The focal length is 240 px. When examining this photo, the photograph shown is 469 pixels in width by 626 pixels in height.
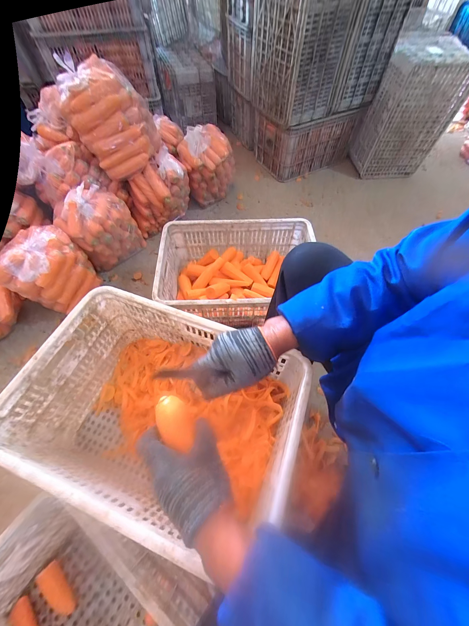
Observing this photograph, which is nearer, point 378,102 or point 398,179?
point 378,102

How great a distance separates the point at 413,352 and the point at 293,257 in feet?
0.973

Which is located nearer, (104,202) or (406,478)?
(406,478)

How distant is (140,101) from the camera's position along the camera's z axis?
0.997 metres

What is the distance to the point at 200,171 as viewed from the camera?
116.7 centimetres

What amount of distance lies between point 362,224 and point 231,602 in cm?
160.7

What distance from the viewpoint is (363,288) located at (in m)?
0.342

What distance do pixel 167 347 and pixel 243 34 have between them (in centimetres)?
205.2

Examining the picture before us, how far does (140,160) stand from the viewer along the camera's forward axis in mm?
1047

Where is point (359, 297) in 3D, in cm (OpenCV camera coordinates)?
(17.7, -2.2, 34.5)

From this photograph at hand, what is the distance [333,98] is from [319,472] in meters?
1.650

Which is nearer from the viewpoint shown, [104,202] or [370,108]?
[104,202]

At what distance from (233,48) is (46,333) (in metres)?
2.205

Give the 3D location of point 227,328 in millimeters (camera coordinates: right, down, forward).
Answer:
(-17, 39, 605)

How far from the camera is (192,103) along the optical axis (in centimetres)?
170.6

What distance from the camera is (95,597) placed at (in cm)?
58.4

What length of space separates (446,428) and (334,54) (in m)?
1.709

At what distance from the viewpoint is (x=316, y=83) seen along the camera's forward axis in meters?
1.240

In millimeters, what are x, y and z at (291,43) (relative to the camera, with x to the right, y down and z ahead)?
(281, -1326, 1203)

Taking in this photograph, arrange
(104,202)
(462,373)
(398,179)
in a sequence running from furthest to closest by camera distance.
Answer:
1. (398,179)
2. (104,202)
3. (462,373)

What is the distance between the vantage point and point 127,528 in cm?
40.4

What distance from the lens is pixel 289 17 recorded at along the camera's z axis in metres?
1.193

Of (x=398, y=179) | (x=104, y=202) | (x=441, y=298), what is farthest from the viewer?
(x=398, y=179)
